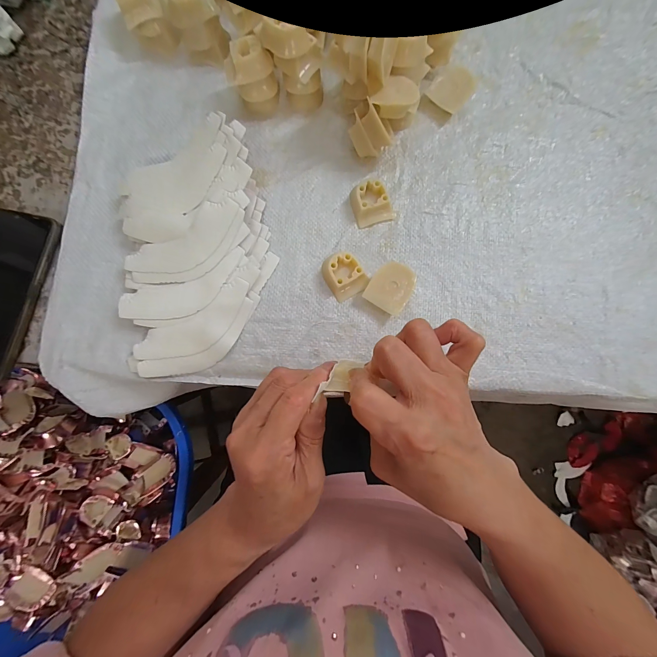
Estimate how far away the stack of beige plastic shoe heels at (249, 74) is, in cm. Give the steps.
Edge pixels: (245, 35), (264, 115)
Real span: about 8.2 cm
Apparent span = sqrt((264 - 245)^2 + (115 - 35)^2) = 82 px
Focal length: about 290 px
Depth = focal length * real span / apparent span = 290 * 8.2 / 82 = 29.0 cm
